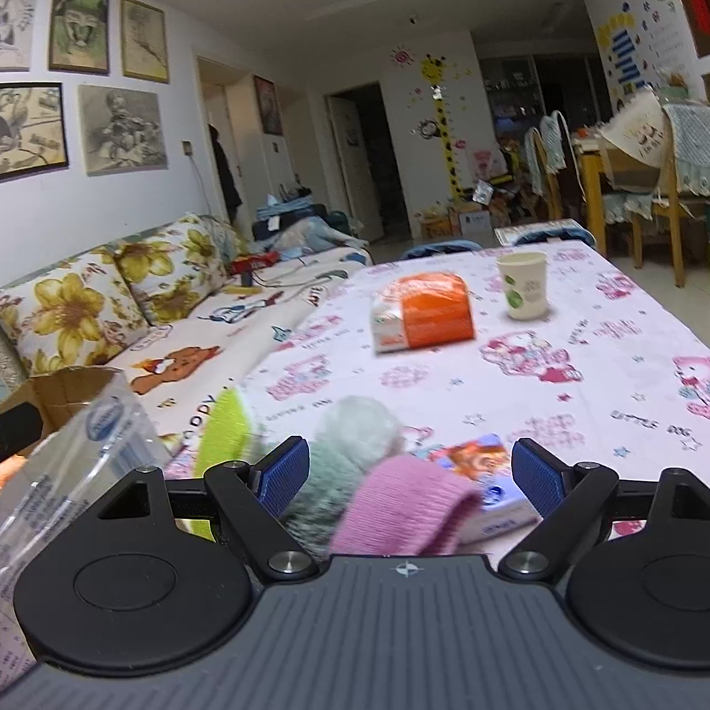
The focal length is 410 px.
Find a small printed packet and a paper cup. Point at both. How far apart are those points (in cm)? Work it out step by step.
Small printed packet: at (489, 492), depth ≈ 18.3 cm
Paper cup: at (522, 285), depth ≈ 41.4 cm
Difference in the image plane ≈ 15.7 cm
Depth difference = 41.4 - 18.3 = 23.1 cm
Distance = √(difference in the image plane² + depth difference²) = √(15.7² + 23.1²) = 27.9 cm
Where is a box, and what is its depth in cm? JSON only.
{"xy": [67, 392], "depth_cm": 26.4}
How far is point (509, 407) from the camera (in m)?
0.287
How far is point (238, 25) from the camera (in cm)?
178.3
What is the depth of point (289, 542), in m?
0.062
